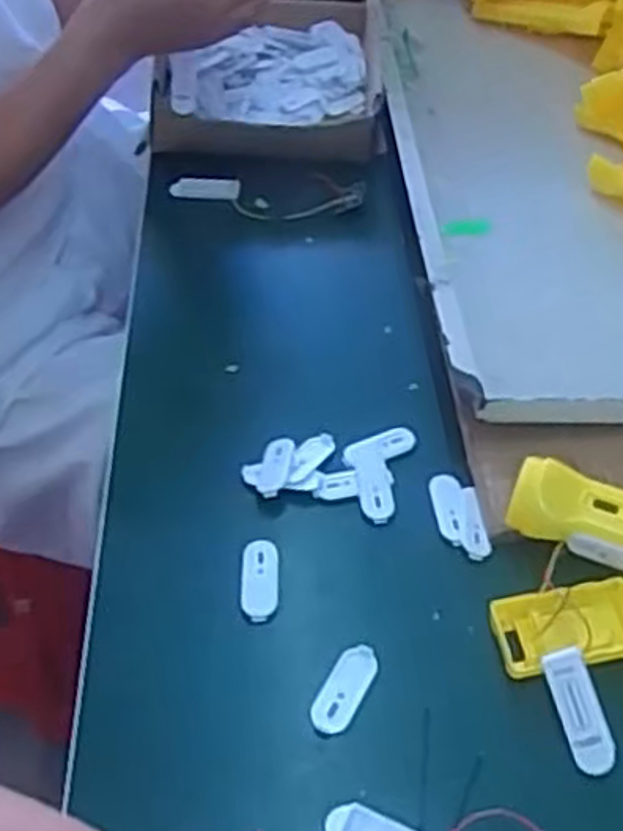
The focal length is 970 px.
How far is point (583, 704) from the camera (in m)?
0.480
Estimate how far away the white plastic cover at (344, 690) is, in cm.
49.9
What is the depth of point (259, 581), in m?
0.543
